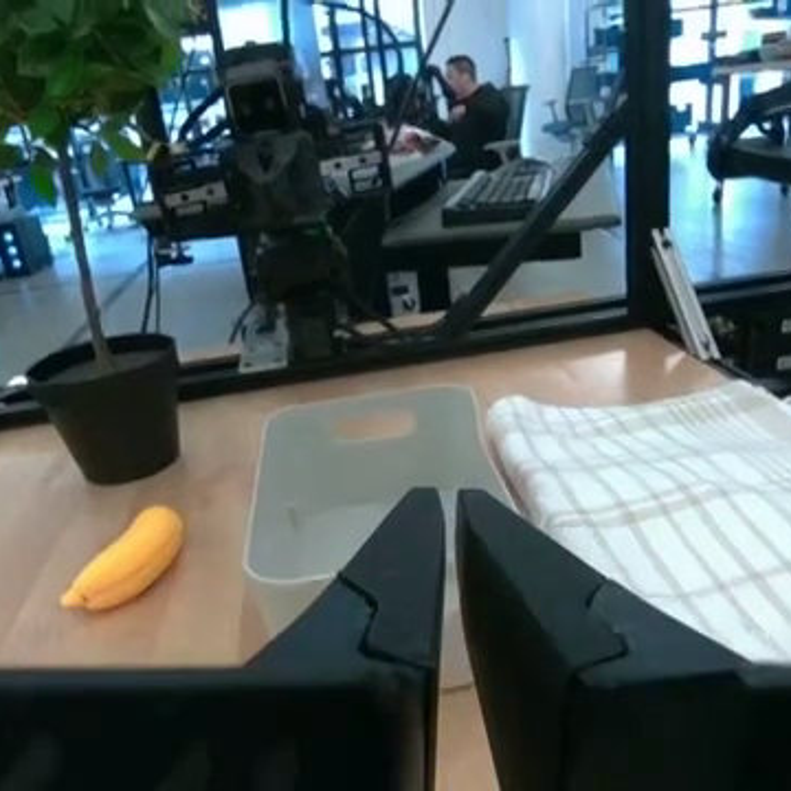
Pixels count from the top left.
Prompt: From the camera's view, which side of the tupperware should you push, left or right, to slide it toward the banana?
Response: right

Prompt: If a person looks straight into the lens, is the tupperware on their left side relative to the banana?
Response: yes

